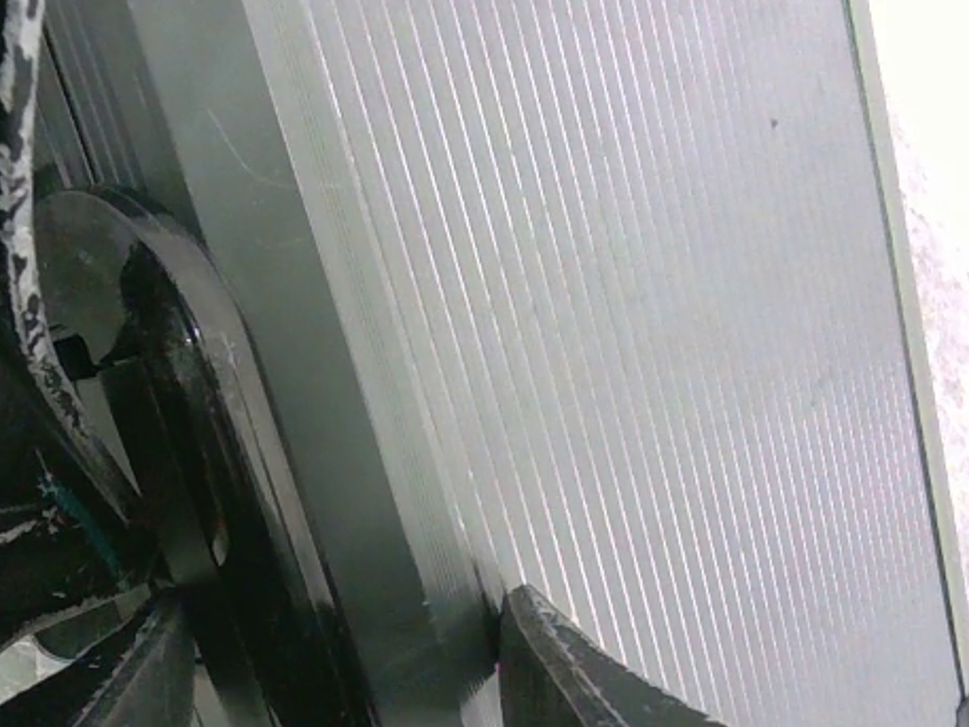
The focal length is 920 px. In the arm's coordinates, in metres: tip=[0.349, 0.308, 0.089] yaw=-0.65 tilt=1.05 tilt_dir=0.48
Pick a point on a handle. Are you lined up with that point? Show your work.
Handle: at (247, 605)
Where the gripper would land, going straight down: (346, 604)
Gap right in the image ≈ -0.023 m
Gap up in the image ≈ 0.001 m
Image right, in the arm's axes = (cos(yaw), sin(yaw)) = (cos(-0.65), sin(-0.65)) = (0.796, -0.605)
Image up, in the arm's axes = (-sin(yaw), cos(yaw)) = (0.605, 0.796)
Move = gap right × image right + gap up × image up = -0.023 × (0.796, -0.605) + 0.001 × (0.605, 0.796) = (-0.018, 0.015) m
Target = tip + move = (0.349, 0.308) + (-0.018, 0.015) = (0.331, 0.323) m
Length of the move = √((-0.018)² + 0.015²) = 0.023 m
Lined up (within 0.02 m)? 0.023 ≥ 0.02, so no
